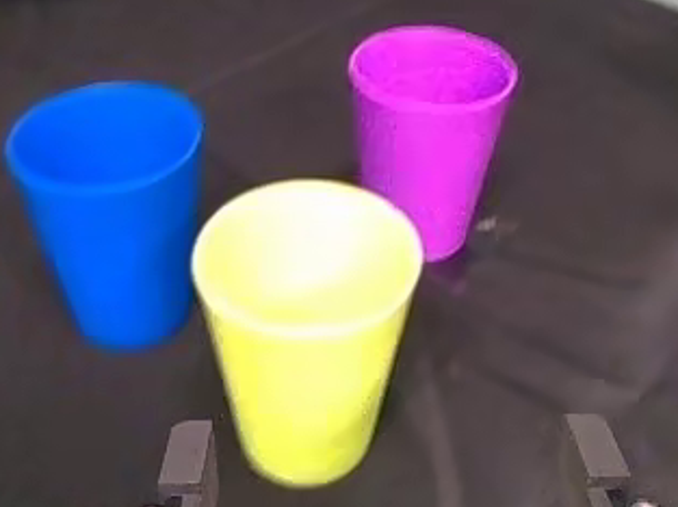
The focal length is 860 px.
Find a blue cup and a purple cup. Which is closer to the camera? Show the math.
Blue cup: pixel (109, 211), depth ~ 26.6 cm
Purple cup: pixel (434, 131), depth ~ 30.7 cm
Compare the depths: 26.6 < 30.7
Answer: blue cup
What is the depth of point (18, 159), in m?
0.279
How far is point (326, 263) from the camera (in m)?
0.262
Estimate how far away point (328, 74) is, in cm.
48.4
